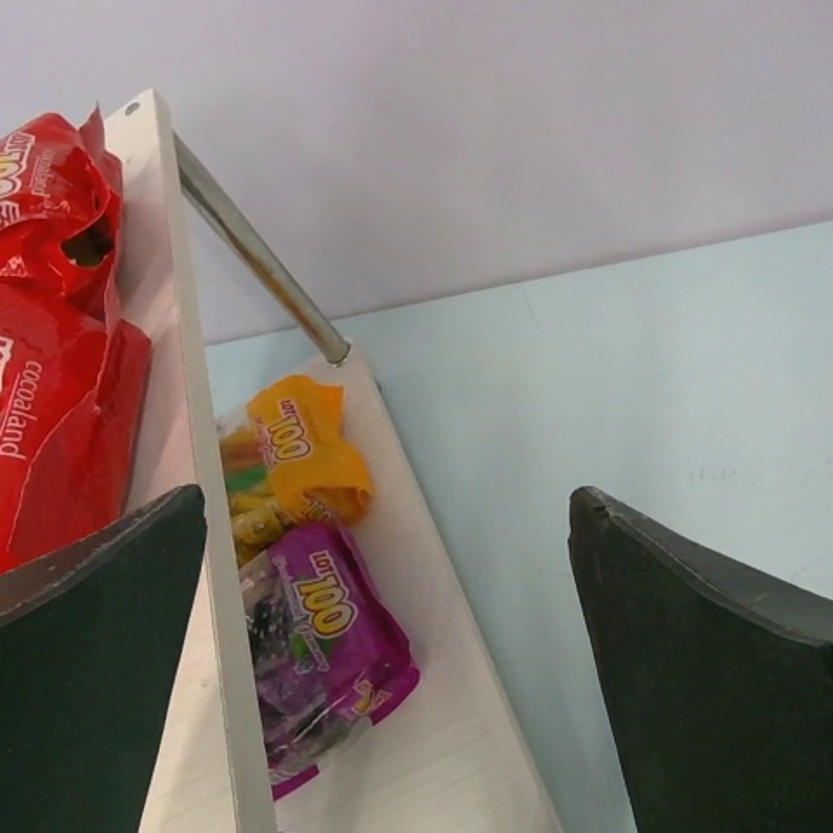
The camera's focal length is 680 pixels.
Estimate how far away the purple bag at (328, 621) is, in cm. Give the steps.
Actual span ~ 14.4 cm
Endpoints: (314, 524), (346, 737)
Span in the image = sqrt((346 - 314)**2 + (737 - 524)**2) = 215 px
Distance from the camera = focal length * actual span / span in the image = 680 * 14.4 / 215 = 45.5 cm
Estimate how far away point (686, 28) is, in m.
0.468
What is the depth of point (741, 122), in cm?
52.0
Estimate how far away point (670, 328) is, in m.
0.589
